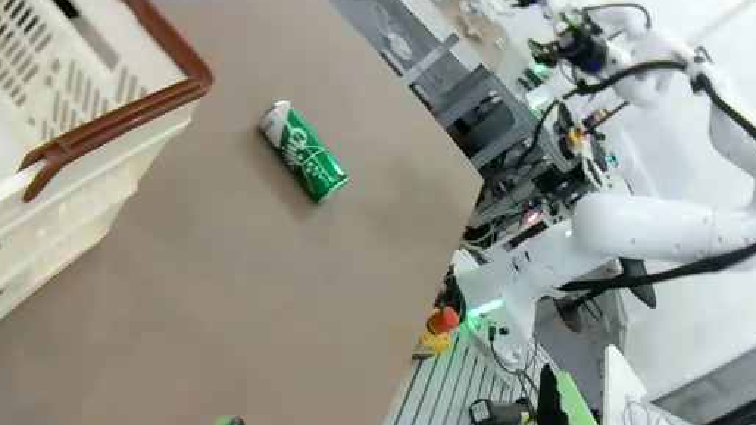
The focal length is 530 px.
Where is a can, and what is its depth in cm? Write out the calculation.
Location: (302, 149)
Endpoints: (269, 109), (333, 190)
Apparent span = √((333 - 269)² + (190 - 109)²) = 103 px
Actual span ≈ 13.1 cm
Depth = focal length · actual span / apparent span = 530 · 13.1 / 103 = 67.4 cm
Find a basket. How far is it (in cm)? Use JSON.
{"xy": [116, 116], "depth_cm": 25.5}
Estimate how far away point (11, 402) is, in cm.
31.5
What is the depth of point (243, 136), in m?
0.640
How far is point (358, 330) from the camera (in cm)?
62.0
